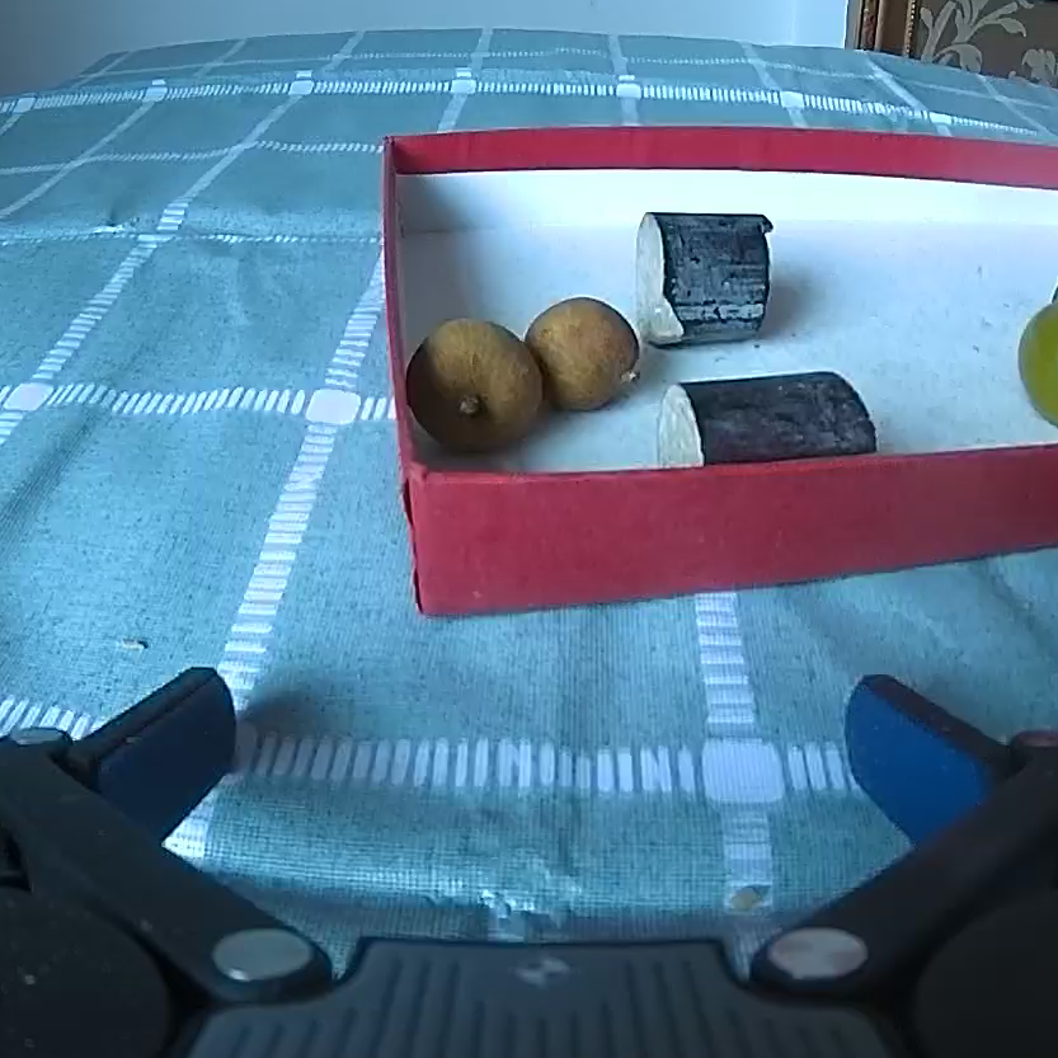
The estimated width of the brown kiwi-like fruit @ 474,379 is 2.9 centimeters.
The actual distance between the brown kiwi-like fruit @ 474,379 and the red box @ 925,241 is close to 20.2 centimeters.
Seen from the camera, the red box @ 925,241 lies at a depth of 31.4 centimeters.
